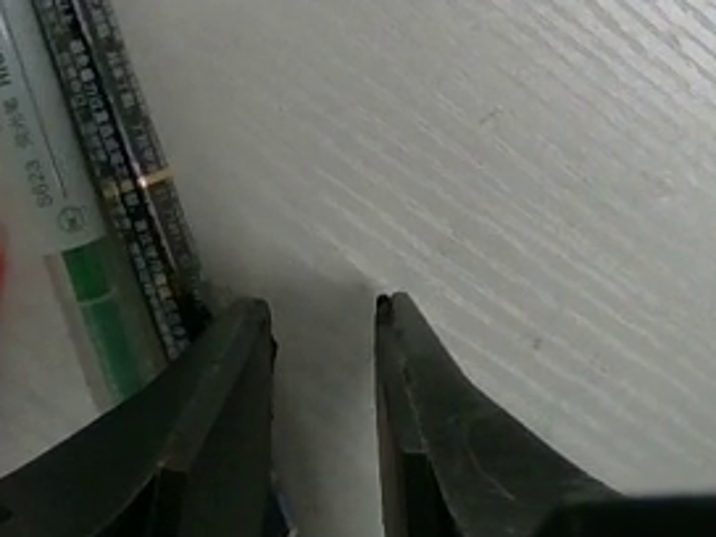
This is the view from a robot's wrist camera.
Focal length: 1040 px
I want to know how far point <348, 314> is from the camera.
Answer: 15.9 cm.
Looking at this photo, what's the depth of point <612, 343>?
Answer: 16.2 cm.
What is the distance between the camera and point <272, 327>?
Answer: 15.8 cm.
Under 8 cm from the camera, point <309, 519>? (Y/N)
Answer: N.
